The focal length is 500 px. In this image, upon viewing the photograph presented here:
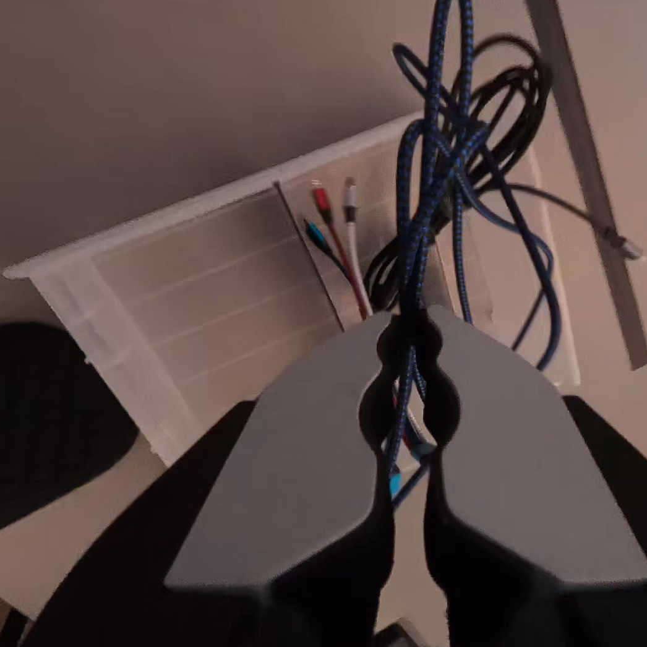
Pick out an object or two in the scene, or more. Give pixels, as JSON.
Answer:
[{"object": "blue braided usb cable", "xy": [438, 137]}, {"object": "clear plastic bin", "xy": [207, 297]}]

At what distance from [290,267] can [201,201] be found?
0.411ft

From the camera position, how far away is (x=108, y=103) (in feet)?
1.13

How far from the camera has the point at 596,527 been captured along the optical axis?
0.207ft

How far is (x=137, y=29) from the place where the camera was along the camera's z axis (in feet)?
1.10

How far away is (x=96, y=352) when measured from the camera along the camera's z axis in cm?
34.4

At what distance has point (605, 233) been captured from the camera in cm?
40.9

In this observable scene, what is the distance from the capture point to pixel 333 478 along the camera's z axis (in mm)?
79

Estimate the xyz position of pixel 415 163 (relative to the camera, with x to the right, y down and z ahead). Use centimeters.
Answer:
(7.1, -11.4, 35.5)

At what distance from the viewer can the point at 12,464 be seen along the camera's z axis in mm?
391

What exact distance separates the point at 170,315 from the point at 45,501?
0.17 m

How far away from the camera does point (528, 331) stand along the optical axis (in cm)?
42.4

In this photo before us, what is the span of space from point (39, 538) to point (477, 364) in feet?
1.46

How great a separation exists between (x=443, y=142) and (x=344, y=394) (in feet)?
0.28

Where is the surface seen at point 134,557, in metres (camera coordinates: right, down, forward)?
(-0.024, 0.032, 0.072)
